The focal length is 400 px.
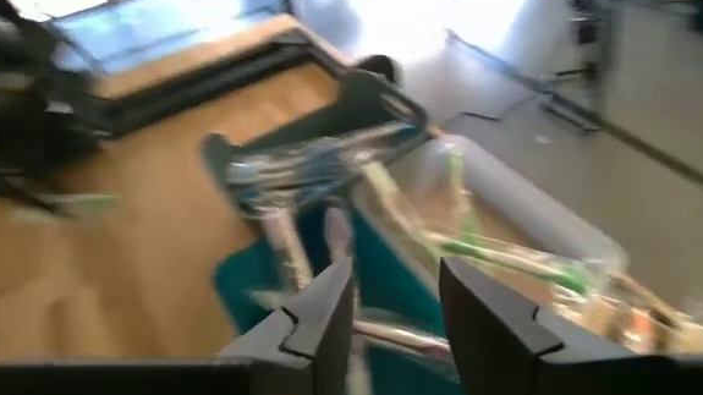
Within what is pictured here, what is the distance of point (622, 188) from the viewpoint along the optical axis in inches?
57.45

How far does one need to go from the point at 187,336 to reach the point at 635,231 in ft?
4.93

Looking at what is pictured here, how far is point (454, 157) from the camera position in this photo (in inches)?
14.22

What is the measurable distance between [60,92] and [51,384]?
63.1 cm

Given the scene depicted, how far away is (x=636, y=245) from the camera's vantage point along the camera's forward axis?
4.247 ft

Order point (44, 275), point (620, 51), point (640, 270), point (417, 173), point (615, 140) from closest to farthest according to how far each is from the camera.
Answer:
point (417, 173) < point (44, 275) < point (640, 270) < point (615, 140) < point (620, 51)

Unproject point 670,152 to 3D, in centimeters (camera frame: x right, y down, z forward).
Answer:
(130.1, -18.5, 155.5)

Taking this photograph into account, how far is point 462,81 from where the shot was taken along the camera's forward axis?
6.650ft

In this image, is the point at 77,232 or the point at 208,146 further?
the point at 77,232

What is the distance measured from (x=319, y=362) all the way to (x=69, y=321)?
402 millimetres

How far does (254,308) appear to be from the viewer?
0.32 meters

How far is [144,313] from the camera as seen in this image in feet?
1.17

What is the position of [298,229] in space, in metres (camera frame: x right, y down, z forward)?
(-0.041, 0.025, 0.314)

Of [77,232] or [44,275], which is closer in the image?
[44,275]

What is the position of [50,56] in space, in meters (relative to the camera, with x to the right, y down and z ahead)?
(-0.212, -0.099, 0.285)

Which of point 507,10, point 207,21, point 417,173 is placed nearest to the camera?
point 417,173

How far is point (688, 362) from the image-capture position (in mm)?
34

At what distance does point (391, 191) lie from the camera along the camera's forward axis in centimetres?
32.1

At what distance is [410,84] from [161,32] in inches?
70.17

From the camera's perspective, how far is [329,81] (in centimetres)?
57.7

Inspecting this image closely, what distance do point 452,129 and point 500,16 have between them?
3.763ft

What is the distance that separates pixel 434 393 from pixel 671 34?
2741 millimetres

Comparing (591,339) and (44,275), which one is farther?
(44,275)
